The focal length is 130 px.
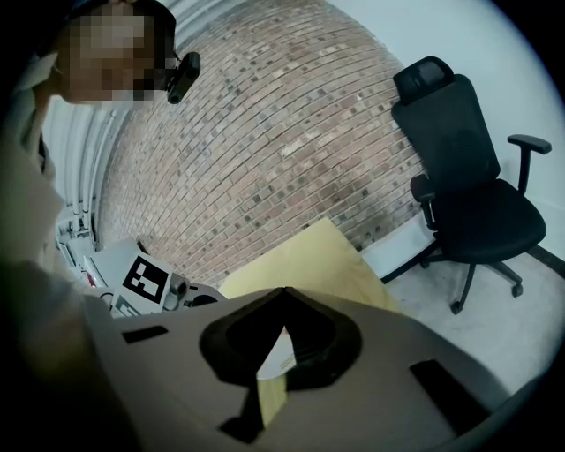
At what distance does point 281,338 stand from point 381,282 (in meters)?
0.18

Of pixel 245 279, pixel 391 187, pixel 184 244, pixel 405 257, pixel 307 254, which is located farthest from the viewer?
pixel 184 244

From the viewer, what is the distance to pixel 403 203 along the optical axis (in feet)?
2.14

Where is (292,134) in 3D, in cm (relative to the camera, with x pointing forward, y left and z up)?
(62.2, -4.6, 45.0)

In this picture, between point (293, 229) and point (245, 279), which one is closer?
point (245, 279)

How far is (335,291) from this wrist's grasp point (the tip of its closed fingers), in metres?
0.15

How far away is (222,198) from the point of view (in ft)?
2.51

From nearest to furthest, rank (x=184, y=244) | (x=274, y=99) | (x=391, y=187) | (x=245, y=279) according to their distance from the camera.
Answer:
(x=245, y=279)
(x=274, y=99)
(x=391, y=187)
(x=184, y=244)

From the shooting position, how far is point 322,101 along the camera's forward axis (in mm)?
547

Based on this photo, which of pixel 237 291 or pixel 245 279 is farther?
pixel 245 279

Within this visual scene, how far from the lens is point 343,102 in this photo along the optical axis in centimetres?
53.3

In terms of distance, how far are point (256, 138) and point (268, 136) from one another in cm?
6.8

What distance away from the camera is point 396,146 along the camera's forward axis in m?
0.56

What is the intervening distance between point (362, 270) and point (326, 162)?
23.60 inches

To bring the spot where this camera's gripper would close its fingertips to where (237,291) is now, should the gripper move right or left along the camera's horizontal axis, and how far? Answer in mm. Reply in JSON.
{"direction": "left", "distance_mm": 163}

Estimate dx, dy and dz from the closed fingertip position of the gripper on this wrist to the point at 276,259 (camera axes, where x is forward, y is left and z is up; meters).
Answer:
(0.380, 0.019, -0.090)

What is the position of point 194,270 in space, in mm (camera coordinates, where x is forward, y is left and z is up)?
(982, 768, -429)

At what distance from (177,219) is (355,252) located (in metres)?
1.12

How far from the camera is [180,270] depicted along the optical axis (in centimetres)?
101.1

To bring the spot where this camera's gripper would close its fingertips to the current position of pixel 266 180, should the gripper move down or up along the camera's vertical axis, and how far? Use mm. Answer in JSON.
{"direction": "up", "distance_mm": 276}

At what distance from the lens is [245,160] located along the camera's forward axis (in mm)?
685

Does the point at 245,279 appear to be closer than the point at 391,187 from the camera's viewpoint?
Yes

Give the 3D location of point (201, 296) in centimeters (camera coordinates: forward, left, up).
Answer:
(18.8, 14.0, -12.9)

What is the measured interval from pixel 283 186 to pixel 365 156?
0.48 m

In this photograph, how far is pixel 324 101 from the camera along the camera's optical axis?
0.54 metres

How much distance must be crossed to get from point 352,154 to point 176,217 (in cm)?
124.8

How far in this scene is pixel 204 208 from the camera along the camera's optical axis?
0.80 metres
